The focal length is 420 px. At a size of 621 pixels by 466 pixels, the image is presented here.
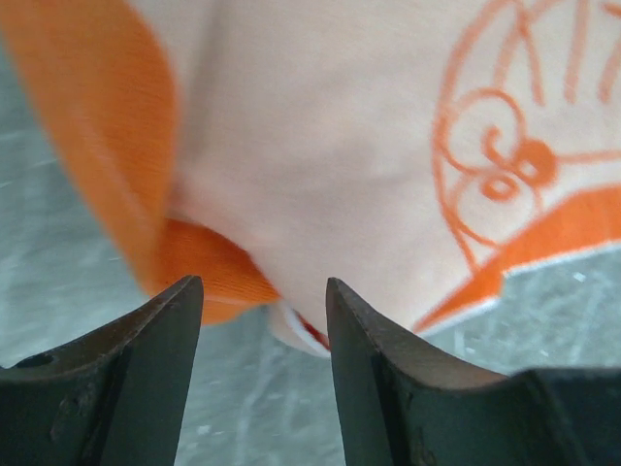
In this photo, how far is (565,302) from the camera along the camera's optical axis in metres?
0.35

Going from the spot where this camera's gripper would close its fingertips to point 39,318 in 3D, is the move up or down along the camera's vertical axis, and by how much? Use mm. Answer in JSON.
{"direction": "down", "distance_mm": 25}

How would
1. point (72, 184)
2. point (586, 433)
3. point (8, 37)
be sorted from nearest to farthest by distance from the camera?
point (586, 433), point (8, 37), point (72, 184)

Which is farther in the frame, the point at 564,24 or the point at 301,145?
the point at 564,24

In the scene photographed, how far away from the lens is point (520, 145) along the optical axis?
25.6 centimetres

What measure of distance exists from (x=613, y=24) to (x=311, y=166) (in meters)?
0.20

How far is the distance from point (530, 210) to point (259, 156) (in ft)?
0.59

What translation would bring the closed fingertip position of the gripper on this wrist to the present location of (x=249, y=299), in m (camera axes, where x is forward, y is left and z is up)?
(0.068, 0.015, -0.016)

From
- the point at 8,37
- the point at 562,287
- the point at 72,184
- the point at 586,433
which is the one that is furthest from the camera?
the point at 562,287

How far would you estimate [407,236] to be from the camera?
0.24 meters

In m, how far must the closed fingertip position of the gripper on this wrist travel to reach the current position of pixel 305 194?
0.09

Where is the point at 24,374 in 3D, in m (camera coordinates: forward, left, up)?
(0.059, 0.043, -0.021)

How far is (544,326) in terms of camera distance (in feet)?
1.14

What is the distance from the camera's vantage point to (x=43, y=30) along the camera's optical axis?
16.4cm

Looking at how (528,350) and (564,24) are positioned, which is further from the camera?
(528,350)

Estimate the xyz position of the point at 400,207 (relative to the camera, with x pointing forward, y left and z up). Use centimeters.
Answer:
(23.9, -5.0, 1.4)

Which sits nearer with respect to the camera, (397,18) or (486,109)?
(397,18)

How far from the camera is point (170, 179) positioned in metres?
0.20

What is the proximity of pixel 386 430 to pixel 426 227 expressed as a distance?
7.62 inches

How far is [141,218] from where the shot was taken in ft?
0.62

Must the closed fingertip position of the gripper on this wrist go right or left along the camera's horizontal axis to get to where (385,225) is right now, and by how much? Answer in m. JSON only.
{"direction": "right", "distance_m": 0.059}

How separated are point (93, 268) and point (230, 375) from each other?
103 millimetres

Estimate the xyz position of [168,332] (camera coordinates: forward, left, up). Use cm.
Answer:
(10.1, 3.5, -2.5)

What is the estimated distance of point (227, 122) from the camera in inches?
8.09

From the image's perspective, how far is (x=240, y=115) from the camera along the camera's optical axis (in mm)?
206

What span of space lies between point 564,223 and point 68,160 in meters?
0.33

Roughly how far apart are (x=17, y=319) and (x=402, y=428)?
0.702ft
